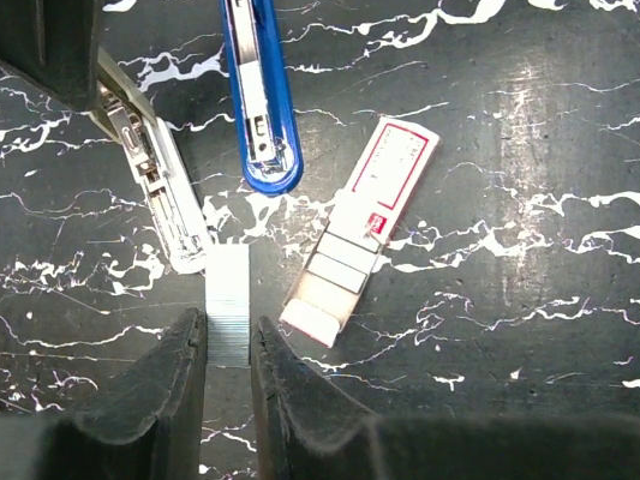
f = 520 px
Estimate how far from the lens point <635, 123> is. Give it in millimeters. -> I'd say 307mm.
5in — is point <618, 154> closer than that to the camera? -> No
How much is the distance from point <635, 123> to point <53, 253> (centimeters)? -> They're about 36cm apart.
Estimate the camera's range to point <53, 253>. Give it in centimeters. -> The depth is 34cm.
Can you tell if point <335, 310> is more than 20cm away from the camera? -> Yes
